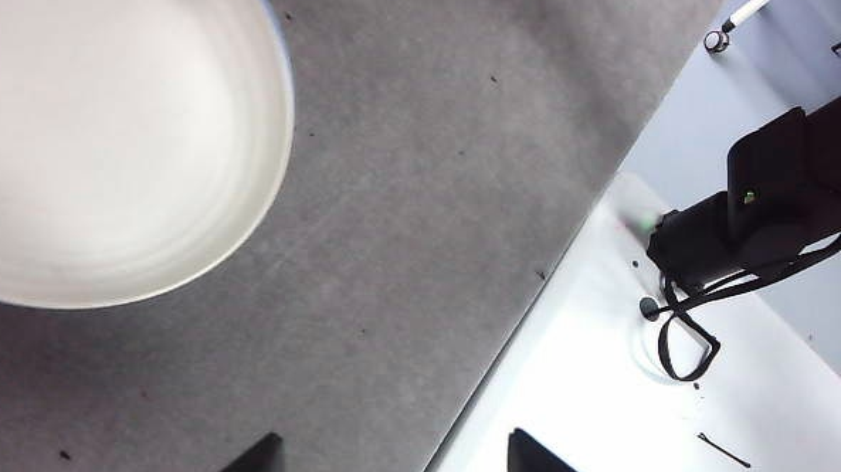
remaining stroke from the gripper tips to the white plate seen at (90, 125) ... 17 cm
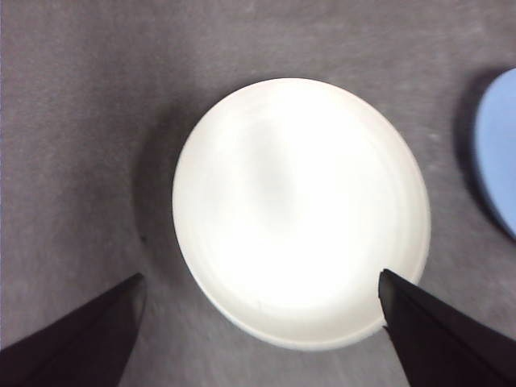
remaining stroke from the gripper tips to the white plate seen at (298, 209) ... 17 cm
